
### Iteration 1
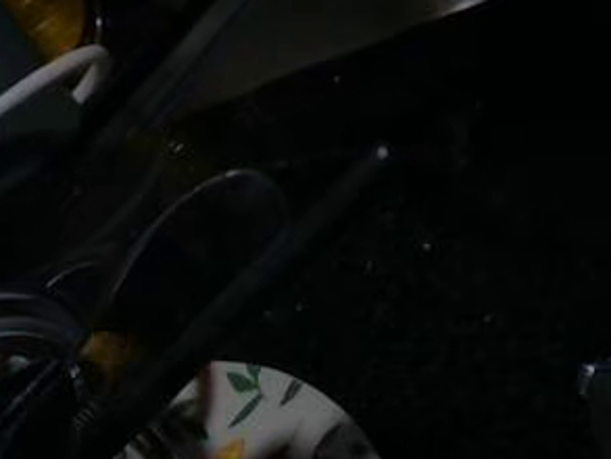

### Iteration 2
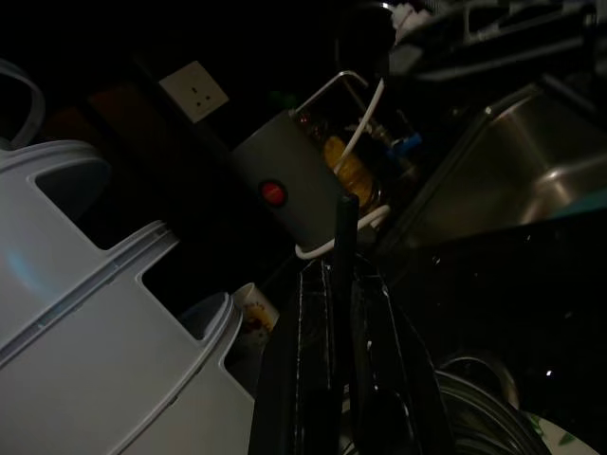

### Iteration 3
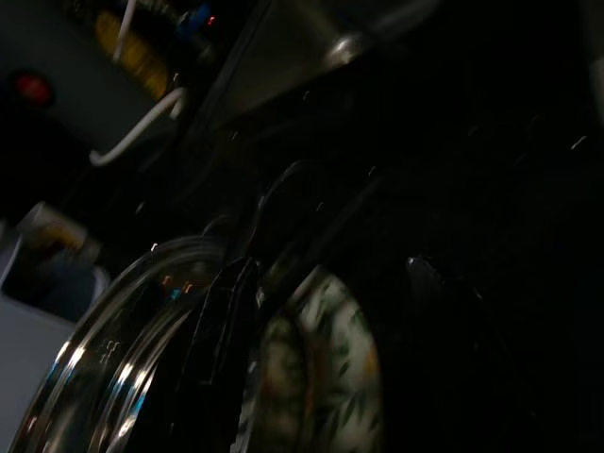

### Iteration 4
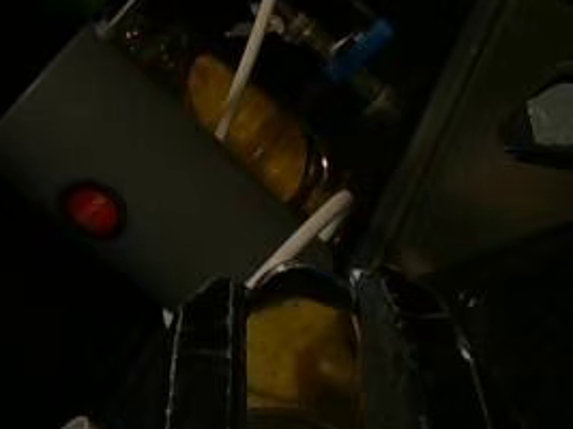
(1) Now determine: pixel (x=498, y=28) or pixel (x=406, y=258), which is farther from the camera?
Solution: It's pixel (x=498, y=28).
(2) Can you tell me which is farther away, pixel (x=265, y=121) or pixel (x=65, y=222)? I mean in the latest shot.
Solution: It's pixel (x=265, y=121).
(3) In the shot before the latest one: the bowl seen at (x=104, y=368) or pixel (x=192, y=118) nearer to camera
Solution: The nearer one is the bowl seen at (x=104, y=368).
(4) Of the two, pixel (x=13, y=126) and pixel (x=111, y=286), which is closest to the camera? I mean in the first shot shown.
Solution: Should be pixel (x=111, y=286).
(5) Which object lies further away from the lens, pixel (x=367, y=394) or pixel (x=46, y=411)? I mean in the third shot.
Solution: Pixel (x=46, y=411), it's more distant.
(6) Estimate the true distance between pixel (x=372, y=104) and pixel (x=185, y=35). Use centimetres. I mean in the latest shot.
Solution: Straight line: 18.2 cm.
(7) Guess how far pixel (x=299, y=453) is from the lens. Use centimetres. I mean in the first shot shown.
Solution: The depth is 20.1 cm.
